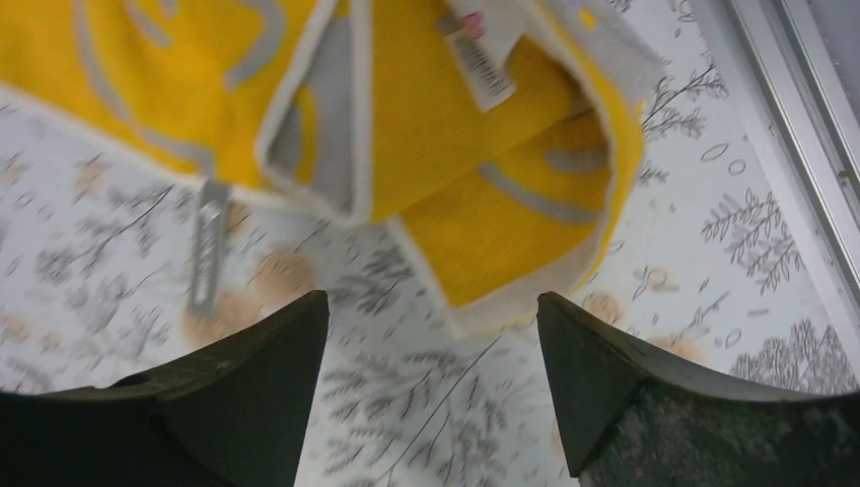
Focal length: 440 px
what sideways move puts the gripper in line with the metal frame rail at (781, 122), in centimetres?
14.2 cm right
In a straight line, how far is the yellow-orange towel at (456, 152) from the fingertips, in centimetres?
5.9 cm
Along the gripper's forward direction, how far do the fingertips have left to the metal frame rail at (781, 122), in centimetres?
7.2 cm
